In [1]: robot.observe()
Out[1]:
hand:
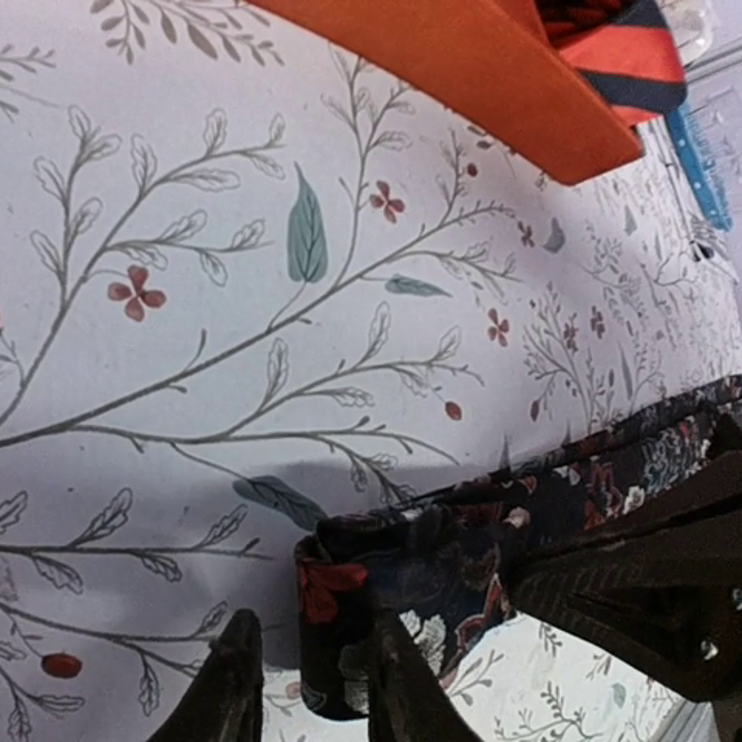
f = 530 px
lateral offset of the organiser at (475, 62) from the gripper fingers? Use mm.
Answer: 57 right
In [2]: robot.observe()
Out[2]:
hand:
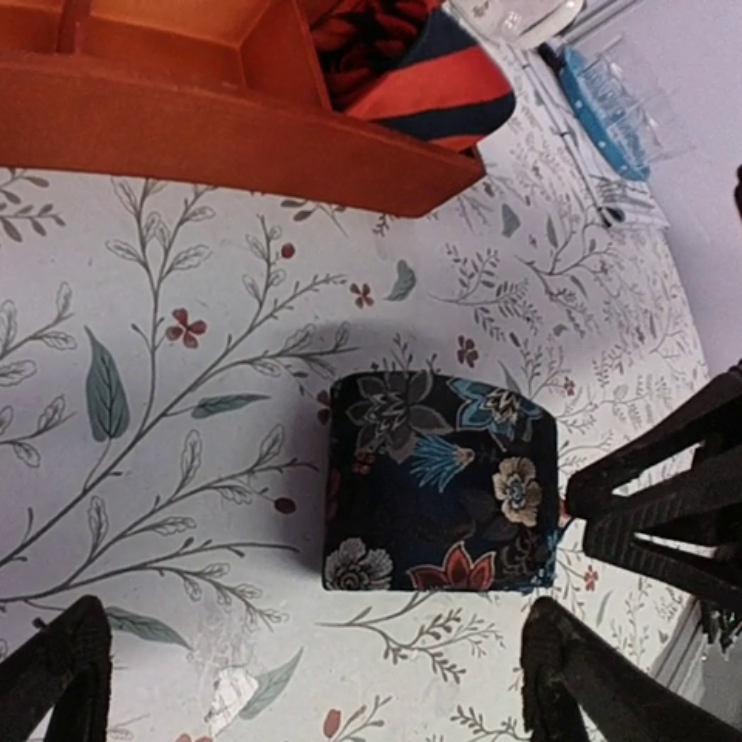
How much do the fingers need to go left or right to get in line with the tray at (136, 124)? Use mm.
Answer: 57 left
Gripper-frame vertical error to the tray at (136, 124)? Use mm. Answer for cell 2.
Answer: 91 up
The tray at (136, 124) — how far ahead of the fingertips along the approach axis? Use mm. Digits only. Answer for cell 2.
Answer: 103
